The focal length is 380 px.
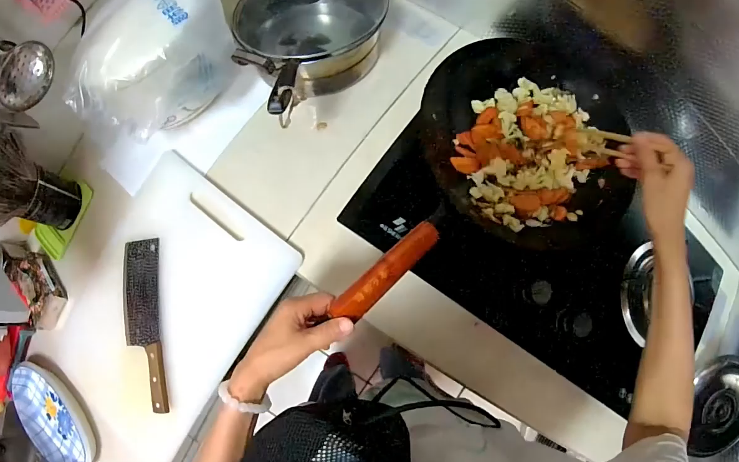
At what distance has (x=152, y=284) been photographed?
56.4cm

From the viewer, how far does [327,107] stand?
650 mm

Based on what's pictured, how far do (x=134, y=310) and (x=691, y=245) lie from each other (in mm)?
1071

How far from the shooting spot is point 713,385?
0.453m

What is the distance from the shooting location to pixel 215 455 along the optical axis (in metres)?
0.316

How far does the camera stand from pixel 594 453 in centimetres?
49.6

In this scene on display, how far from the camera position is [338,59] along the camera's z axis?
61.0 centimetres

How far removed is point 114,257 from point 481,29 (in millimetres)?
816

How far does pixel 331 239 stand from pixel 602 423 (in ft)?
1.843

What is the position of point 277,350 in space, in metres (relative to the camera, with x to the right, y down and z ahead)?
(-0.092, 0.114, 0.353)

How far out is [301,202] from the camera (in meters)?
0.618

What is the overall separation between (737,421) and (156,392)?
1042mm

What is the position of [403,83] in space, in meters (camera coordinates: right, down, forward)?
(0.055, -0.258, 0.631)

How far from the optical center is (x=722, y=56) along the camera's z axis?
0.605 metres

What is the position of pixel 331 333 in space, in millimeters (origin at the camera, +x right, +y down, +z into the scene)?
(-38, 99, 362)

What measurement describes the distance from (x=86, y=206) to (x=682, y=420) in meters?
0.983

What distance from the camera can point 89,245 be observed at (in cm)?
59.2

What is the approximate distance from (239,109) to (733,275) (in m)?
1.122
